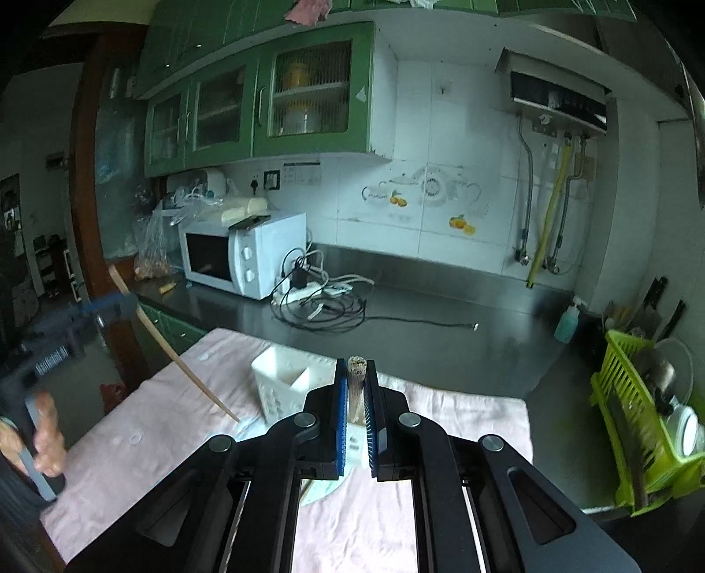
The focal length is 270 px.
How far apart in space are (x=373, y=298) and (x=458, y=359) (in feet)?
1.27

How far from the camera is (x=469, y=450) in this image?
0.208ft

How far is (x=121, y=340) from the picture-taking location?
1029 mm

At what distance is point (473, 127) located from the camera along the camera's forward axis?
0.72 m

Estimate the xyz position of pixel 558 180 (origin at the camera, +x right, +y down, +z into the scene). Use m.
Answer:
(0.688, -0.397, 0.641)

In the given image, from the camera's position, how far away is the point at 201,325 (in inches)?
29.87

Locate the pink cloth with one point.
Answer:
[441, 419]

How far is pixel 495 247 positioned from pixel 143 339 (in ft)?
5.22

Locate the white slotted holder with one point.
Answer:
[287, 379]

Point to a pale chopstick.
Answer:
(356, 384)

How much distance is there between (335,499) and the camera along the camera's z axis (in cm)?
31.5

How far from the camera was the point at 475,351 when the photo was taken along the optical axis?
68.7 cm

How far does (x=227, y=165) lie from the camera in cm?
105.4

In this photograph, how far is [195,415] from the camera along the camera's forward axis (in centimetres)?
42.0

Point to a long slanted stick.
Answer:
(183, 366)

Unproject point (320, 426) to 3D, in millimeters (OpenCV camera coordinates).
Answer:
(-9, 38, 74)

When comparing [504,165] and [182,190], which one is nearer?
[504,165]

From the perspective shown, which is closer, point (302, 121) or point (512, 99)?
point (512, 99)

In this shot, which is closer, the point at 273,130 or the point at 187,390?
the point at 187,390

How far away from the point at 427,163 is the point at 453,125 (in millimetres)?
177

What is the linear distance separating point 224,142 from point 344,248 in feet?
2.04
